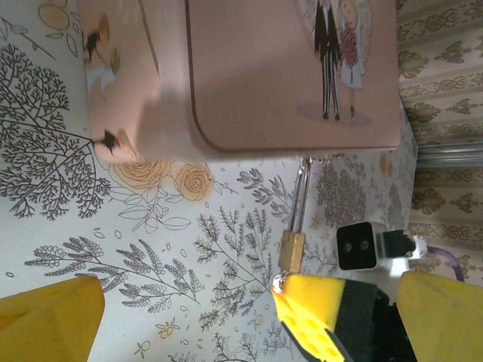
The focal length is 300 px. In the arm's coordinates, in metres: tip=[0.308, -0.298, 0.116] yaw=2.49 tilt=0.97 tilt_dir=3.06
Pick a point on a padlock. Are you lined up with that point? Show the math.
Padlock: pixel (291, 251)
Where the gripper would land if lowered vertically: (106, 248)
Error right in the image ≈ 0.094 m
Error up in the image ≈ -0.011 m
Image right, in the arm's axes = (cos(yaw), sin(yaw)) = (cos(2.49), sin(2.49)) = (-0.795, 0.606)
Image up, in the arm's axes = (-sin(yaw), cos(yaw)) = (-0.606, -0.795)
Move = error right · image right + error up · image up = 0.094 · (-0.795, 0.606) + (-0.011) · (-0.606, -0.795) = (-0.068, 0.066) m
Target = tip + move = (0.308, -0.298) + (-0.068, 0.066) = (0.240, -0.232) m
Length of the move = √((-0.068)² + 0.066²) = 0.095 m
Lined up (within 0.02 m)? 0.095 ≥ 0.02, so no
